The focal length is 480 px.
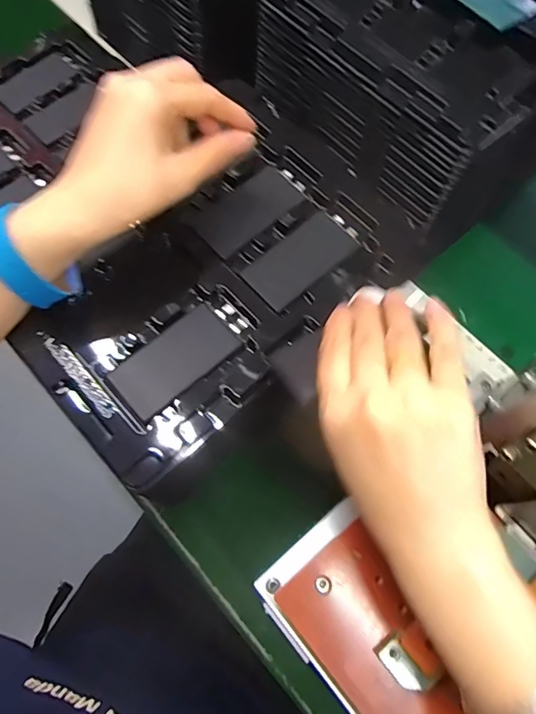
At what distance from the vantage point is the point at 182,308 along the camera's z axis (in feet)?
1.102

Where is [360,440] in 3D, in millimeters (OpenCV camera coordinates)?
(43, 38, 221)

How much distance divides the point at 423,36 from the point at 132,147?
0.833ft

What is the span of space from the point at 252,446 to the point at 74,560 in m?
0.557

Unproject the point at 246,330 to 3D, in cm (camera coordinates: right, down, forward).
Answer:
(-1.5, -1.8, 33.4)

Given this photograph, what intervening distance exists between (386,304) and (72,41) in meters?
0.505

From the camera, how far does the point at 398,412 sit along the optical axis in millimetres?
214

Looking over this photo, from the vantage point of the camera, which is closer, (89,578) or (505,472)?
(505,472)

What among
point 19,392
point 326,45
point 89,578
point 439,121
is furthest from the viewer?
point 19,392

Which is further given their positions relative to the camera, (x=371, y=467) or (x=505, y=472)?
(x=505, y=472)

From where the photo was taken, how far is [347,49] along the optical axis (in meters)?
0.358

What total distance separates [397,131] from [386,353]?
0.207 meters

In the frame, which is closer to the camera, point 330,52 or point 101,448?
point 101,448

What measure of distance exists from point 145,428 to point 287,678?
241 millimetres

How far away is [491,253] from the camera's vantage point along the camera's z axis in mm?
510

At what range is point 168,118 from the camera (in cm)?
27.7

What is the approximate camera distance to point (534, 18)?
380 millimetres

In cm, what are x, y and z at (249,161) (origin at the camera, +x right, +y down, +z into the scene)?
(-1.4, -15.4, 37.8)

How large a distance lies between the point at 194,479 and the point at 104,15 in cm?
54.6

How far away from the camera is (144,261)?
0.369 metres

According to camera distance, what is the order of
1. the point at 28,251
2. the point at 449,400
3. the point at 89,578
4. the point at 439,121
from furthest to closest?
the point at 89,578 > the point at 439,121 > the point at 28,251 > the point at 449,400

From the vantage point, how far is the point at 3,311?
0.999 ft

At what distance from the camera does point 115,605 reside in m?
0.537
